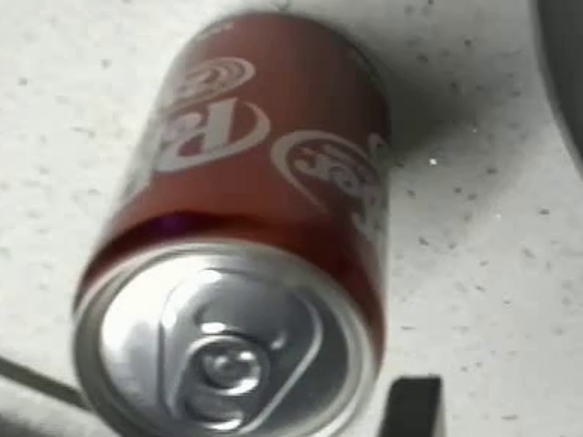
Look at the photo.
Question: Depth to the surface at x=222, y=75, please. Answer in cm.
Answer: Approximately 24.8cm.

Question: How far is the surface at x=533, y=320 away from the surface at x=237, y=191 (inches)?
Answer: Close to 5.8in.

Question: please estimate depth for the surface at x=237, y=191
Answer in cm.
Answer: The camera is 20.5cm from the surface at x=237, y=191.

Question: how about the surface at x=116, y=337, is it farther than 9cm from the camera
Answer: yes

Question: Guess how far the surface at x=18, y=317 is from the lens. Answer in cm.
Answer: I'd say 33.8cm.

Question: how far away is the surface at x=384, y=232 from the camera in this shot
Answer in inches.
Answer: 9.1in from the camera.

